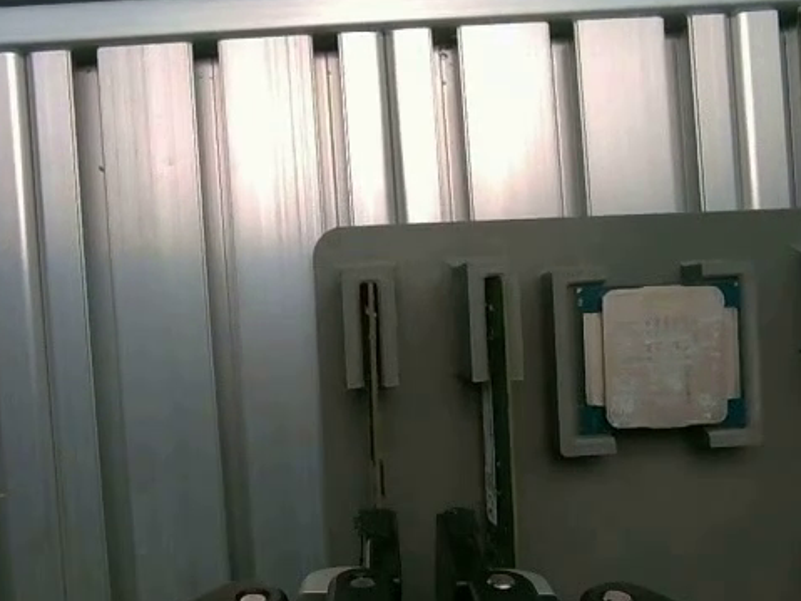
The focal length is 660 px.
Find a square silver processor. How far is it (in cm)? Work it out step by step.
Pixel: (661, 345)
Edge pixels: (586, 357), (738, 357)
Size in the image = 738 − 586 = 152 px
True size ≈ 4.8 cm
Distance from the camera = focal length × true size ÷ size in the image = 660 × 4.8 ÷ 152 = 20.8 cm
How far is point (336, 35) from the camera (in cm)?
22.3
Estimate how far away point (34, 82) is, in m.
0.22
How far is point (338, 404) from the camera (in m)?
0.21
